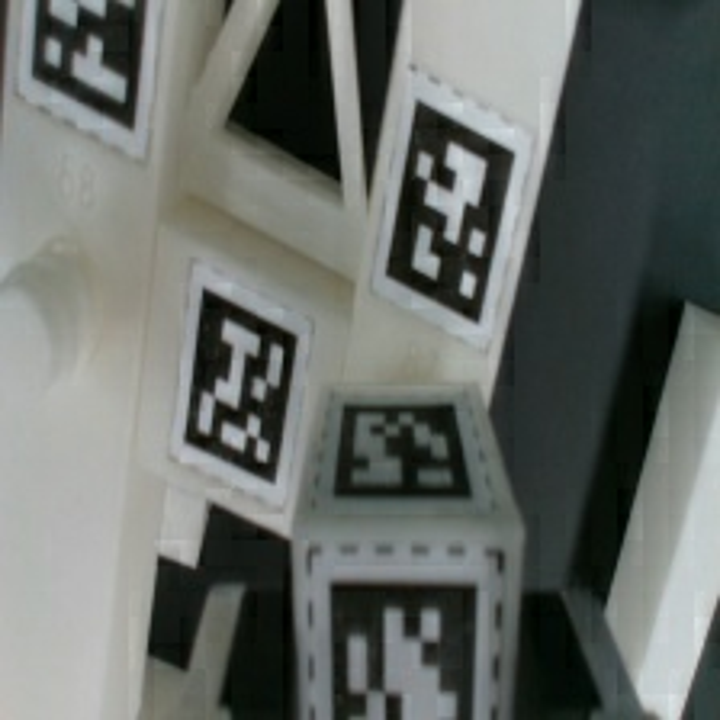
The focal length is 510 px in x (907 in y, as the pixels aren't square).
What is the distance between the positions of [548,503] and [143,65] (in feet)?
0.614

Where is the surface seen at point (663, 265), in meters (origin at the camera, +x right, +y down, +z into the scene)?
(0.118, -0.020, 0.202)

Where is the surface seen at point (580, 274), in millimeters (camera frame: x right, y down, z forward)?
(86, -18, 203)

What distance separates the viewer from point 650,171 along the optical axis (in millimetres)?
195

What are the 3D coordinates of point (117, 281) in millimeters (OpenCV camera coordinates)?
(-51, -8, 105)

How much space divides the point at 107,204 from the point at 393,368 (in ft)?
0.200

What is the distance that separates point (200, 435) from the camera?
111 millimetres

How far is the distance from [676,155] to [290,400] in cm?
16.6

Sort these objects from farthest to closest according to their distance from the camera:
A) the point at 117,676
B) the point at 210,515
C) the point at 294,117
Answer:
the point at 210,515
the point at 294,117
the point at 117,676

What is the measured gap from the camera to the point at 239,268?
10.5 centimetres

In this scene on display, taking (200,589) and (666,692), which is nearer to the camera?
(666,692)

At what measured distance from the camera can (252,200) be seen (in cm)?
11.3

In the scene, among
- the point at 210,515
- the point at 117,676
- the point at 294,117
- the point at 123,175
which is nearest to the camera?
the point at 123,175

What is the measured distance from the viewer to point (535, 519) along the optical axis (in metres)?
0.224

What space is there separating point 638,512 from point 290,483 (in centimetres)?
17.0

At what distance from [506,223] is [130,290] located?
78 millimetres

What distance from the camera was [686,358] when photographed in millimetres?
199

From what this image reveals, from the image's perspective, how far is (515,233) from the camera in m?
0.104

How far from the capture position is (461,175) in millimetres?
102

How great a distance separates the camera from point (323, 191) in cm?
11.4

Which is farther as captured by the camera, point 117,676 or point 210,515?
point 210,515

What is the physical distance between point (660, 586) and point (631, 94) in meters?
0.107

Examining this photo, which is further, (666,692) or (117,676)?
(666,692)
